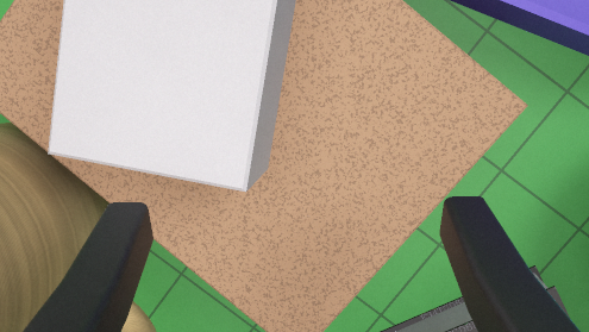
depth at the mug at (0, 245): 147 mm
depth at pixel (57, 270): 171 mm
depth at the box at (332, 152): 171 mm
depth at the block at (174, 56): 135 mm
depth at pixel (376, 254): 175 mm
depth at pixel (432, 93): 165 mm
